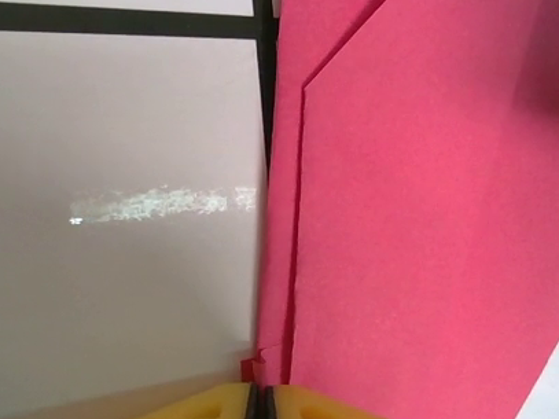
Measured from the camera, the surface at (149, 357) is 8.5 centimetres away.
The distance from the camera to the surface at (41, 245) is 7.7 centimetres.
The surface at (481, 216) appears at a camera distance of 12.3 centimetres.
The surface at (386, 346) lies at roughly 10.9 centimetres from the camera.
